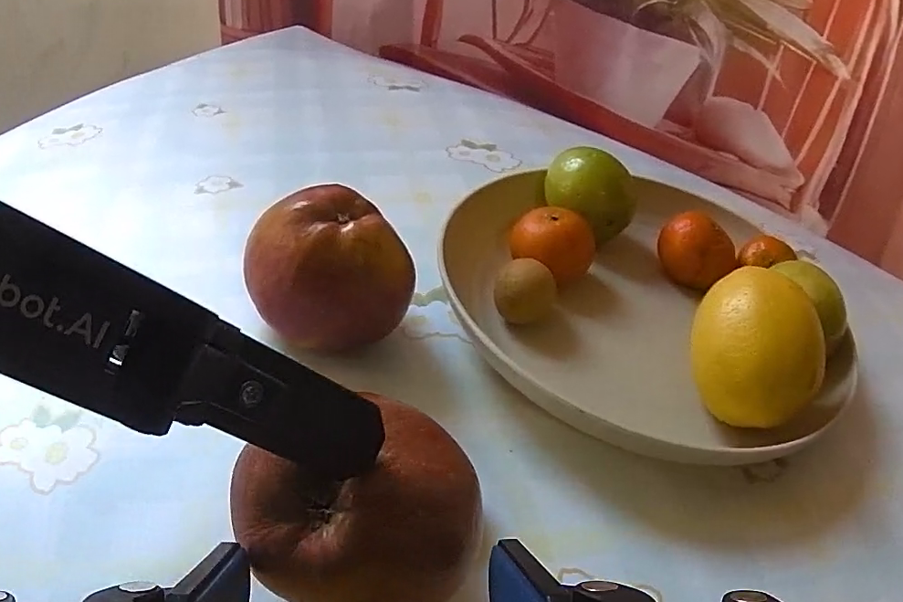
Poking the lemon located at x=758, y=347 so it drifts toward the green apple located at x=591, y=183: right or left side, as the camera sees it?
A. left B. right
Answer: B
Would it be a mistake to describe the green apple located at x=591, y=183 as being to the right of the lemon in this photo?
A. yes B. no
Answer: A
A horizontal line sweeps up the photo from the bottom edge. Which of the lemon or the green apple located at x=591, y=183 does it touch first?
A. the green apple B. the lemon
Answer: B
